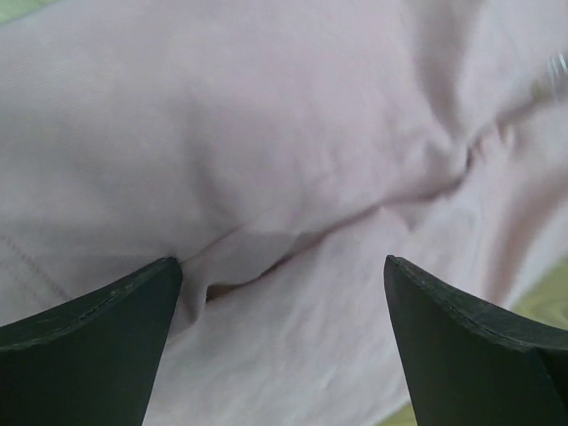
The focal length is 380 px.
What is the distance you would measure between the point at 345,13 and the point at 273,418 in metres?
0.192

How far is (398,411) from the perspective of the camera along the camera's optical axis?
230mm

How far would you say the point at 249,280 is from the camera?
0.168 metres

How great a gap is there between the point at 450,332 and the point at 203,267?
0.326 feet

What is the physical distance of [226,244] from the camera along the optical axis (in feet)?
0.515

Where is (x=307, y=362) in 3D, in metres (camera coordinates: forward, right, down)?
(0.191, 0.012, 0.076)

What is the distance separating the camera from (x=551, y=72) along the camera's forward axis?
0.675 ft

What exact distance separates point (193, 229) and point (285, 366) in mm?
87

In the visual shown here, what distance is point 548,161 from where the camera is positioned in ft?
0.731

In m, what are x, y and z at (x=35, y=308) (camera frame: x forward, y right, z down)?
(0.136, -0.088, 0.034)

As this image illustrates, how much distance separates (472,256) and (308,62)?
0.147 metres

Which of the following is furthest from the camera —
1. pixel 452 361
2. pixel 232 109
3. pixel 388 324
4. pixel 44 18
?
pixel 388 324

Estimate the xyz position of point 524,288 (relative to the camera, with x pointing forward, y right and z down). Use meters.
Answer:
(0.246, 0.160, 0.050)

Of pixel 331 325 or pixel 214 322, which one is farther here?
pixel 331 325

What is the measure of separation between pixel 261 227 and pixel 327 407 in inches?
4.56

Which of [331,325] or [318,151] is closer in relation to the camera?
[318,151]

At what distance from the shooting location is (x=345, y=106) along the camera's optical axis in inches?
6.43

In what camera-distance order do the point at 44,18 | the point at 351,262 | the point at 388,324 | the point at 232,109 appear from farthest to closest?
the point at 388,324, the point at 351,262, the point at 232,109, the point at 44,18

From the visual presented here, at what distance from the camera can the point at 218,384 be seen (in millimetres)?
175

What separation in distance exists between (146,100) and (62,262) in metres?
0.065

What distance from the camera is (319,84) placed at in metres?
0.156

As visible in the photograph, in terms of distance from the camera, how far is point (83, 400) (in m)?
0.085

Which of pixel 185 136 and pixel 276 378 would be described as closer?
pixel 185 136
